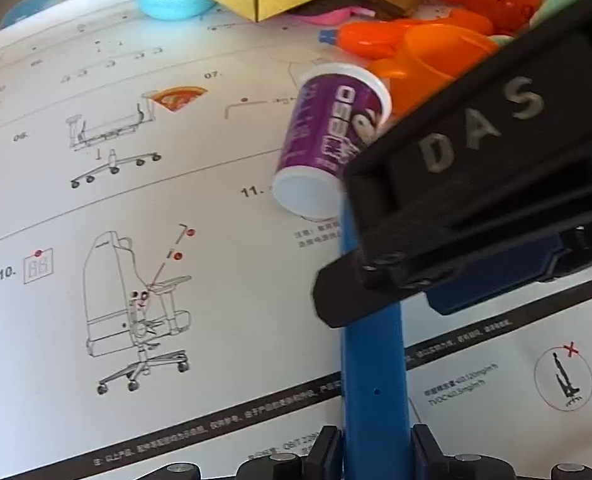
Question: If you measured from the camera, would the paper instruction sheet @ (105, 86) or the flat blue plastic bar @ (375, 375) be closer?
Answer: It's the flat blue plastic bar.

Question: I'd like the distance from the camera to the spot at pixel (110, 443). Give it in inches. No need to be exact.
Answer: Roughly 6 inches from the viewpoint.

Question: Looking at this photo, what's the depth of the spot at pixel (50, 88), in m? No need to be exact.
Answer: I'd say 0.30 metres.

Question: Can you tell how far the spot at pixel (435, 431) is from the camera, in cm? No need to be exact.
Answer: The spot at pixel (435, 431) sits about 16 centimetres away.

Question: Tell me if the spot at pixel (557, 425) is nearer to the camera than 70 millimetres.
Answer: no

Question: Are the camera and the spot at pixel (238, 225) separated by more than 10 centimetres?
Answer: yes

